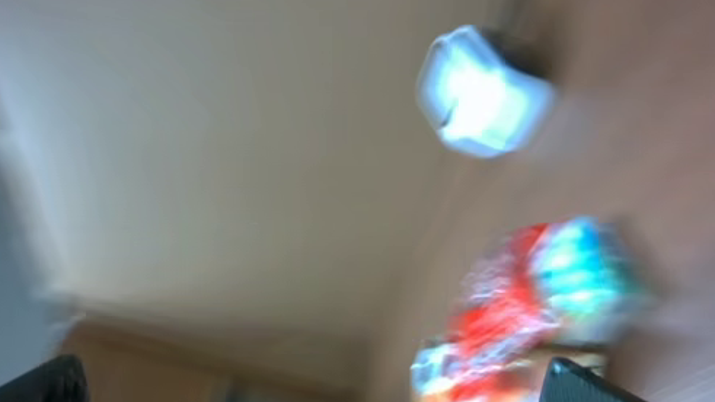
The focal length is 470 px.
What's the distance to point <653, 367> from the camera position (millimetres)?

286 millimetres

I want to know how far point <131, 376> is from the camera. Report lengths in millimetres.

1038 millimetres

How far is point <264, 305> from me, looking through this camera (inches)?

41.2 inches

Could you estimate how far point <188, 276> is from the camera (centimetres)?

99.5 centimetres

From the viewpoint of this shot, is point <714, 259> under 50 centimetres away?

Yep

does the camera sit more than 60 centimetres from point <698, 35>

Nope

